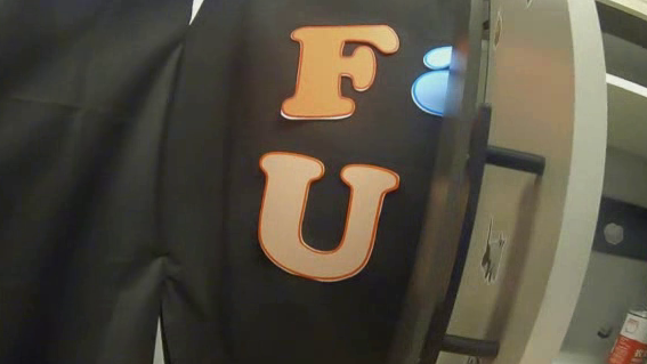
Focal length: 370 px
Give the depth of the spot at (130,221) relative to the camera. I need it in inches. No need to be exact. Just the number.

28

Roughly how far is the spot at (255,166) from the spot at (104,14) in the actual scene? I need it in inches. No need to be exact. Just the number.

22

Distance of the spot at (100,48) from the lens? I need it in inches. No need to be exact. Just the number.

25

